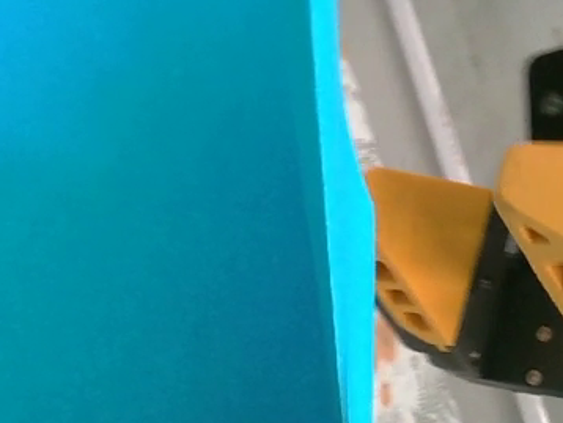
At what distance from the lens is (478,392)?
2.388 ft

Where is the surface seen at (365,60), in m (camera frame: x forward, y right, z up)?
(0.762, 0.104, 0.185)

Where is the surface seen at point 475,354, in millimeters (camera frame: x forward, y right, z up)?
(204, 66, -49)

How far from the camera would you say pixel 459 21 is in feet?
2.44

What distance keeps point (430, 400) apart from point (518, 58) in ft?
1.32

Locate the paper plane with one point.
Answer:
(76, 255)

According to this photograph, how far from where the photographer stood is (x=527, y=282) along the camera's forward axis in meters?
0.21

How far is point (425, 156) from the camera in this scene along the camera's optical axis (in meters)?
0.77

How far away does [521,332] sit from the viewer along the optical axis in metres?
0.20

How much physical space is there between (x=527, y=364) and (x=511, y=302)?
0.02 metres

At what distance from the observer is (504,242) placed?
0.21 metres

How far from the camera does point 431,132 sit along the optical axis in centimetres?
76.3

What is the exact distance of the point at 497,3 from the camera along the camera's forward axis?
0.72 m
